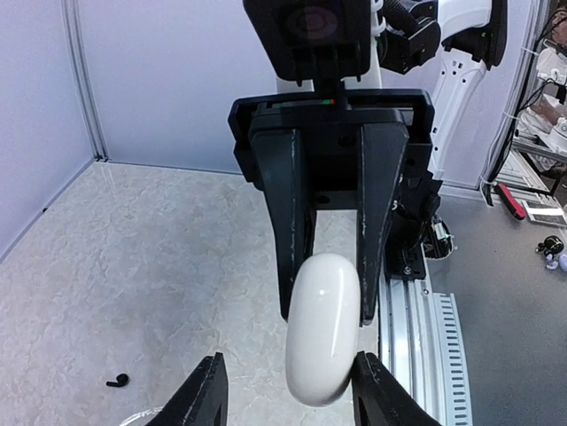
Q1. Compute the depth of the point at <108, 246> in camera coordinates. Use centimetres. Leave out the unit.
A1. 50.2

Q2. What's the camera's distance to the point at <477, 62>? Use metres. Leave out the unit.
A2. 0.338

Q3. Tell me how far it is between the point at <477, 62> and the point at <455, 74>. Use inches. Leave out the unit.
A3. 1.5

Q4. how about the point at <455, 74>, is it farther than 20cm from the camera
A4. yes

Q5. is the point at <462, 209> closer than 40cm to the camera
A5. no

